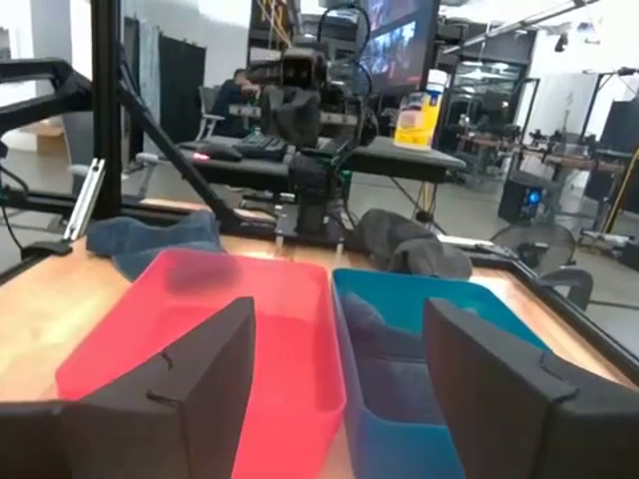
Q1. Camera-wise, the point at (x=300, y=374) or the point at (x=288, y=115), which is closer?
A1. The point at (x=300, y=374)

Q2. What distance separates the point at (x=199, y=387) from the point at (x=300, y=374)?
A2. Around 37.0 centimetres

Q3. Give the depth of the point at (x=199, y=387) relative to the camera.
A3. Around 6.1 centimetres

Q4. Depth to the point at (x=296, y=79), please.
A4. Around 55.8 centimetres

